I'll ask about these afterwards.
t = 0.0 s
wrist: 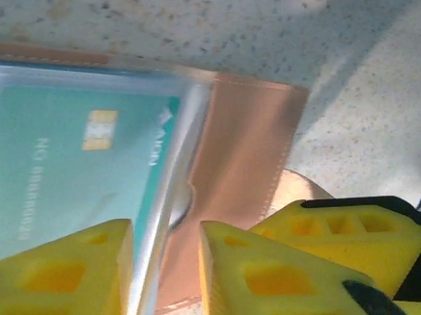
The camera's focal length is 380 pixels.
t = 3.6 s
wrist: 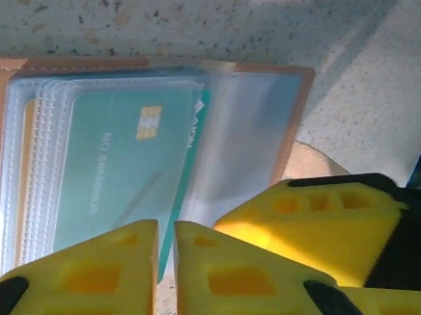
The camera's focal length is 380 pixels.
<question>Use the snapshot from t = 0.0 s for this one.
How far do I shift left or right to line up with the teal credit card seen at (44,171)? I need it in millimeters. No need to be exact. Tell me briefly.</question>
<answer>I'd say 29 mm to the left.</answer>
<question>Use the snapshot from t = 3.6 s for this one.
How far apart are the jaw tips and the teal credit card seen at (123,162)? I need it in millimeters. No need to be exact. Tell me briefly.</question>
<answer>Close to 30 mm.</answer>
